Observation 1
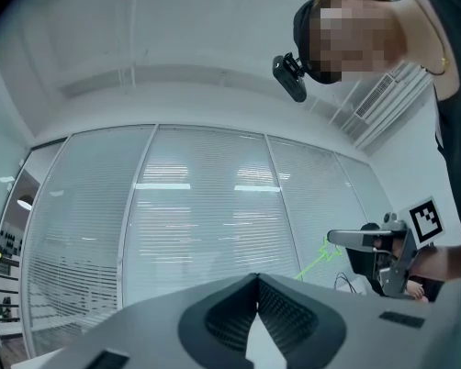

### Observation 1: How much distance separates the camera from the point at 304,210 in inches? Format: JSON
{"answer_in": 39.3}

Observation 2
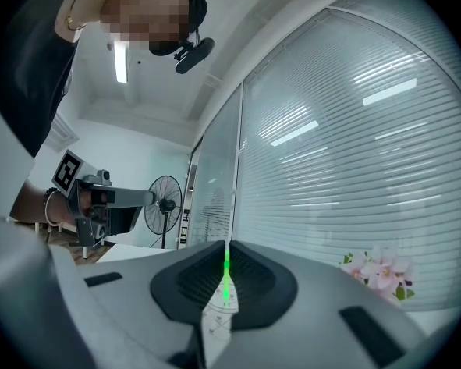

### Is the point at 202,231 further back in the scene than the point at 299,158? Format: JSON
{"answer": true}

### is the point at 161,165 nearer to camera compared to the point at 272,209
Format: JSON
{"answer": false}

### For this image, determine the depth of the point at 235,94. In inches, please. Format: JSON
{"answer_in": 43.7}

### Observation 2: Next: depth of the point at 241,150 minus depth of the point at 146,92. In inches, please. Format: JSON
{"answer_in": -46.8}

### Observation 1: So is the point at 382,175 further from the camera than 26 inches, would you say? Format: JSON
{"answer": true}

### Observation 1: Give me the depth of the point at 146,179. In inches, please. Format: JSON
{"answer_in": 37.4}

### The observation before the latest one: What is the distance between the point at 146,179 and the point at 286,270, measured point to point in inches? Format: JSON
{"answer_in": 44.7}

